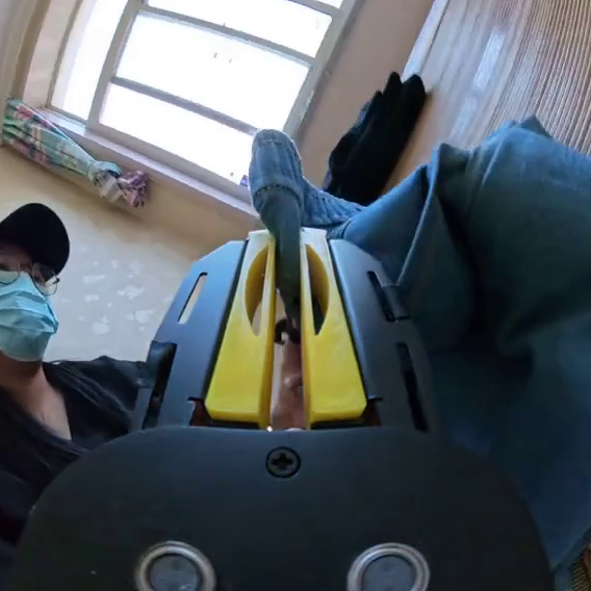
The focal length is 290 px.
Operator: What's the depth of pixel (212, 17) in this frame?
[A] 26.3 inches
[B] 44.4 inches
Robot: [B]
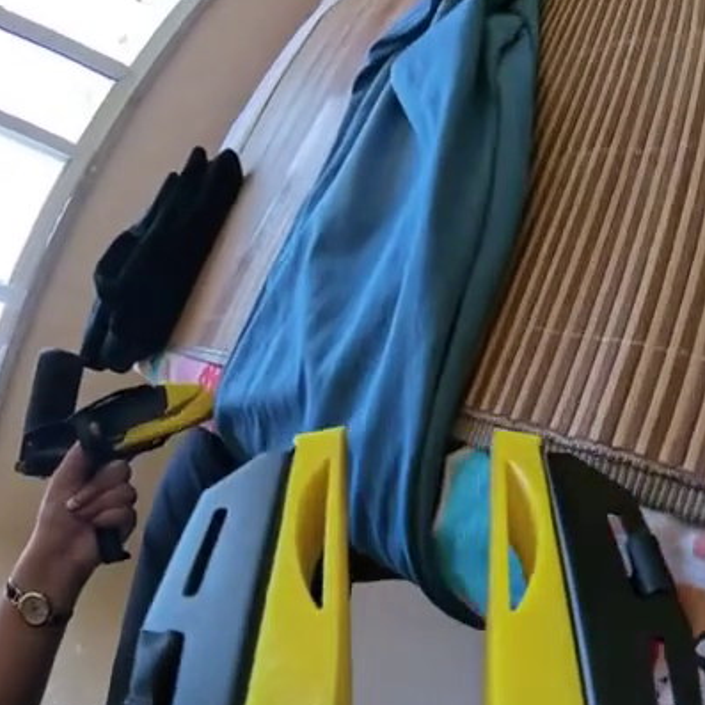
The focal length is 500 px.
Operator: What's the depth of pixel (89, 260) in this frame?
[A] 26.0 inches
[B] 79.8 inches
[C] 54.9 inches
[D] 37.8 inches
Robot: [C]
